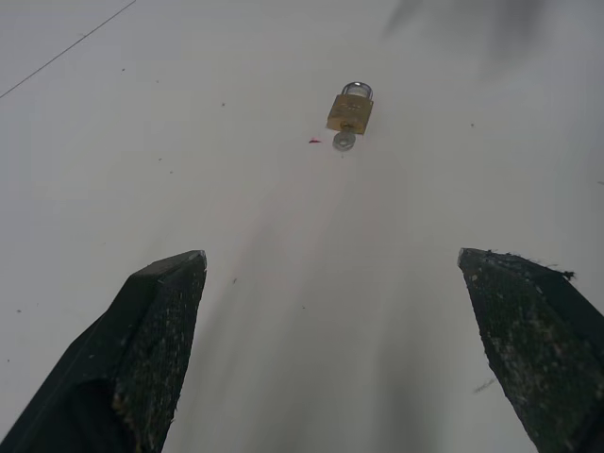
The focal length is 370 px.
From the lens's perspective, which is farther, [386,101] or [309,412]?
[386,101]

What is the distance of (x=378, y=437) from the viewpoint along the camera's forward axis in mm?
141

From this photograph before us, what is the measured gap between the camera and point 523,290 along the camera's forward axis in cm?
7.4

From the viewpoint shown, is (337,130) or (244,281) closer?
(244,281)

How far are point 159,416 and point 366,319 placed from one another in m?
0.110

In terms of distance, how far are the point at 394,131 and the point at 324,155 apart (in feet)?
0.153

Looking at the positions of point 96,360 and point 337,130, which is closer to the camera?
point 96,360

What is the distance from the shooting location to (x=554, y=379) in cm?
6.6

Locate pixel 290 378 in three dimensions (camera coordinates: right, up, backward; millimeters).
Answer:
(-5, -62, -155)

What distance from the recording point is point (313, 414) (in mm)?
146

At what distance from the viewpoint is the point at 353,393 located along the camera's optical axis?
0.491ft

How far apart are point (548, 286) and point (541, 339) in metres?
0.010

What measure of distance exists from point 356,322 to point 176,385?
0.331 feet

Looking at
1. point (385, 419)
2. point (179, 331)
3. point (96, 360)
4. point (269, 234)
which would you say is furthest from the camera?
point (269, 234)

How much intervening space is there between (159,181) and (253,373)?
0.127 m

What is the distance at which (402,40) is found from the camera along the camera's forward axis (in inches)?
10.80

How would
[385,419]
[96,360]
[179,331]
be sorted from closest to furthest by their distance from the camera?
[96,360] < [179,331] < [385,419]

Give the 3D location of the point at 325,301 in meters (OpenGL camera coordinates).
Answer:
(0.011, -0.033, -0.171)

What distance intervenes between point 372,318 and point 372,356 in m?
0.016

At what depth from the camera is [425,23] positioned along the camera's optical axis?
11.16 inches

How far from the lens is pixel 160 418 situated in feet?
0.227

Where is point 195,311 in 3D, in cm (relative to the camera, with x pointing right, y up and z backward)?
(-2.7, -2.1, -9.4)

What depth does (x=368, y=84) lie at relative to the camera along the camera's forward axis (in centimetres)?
25.0
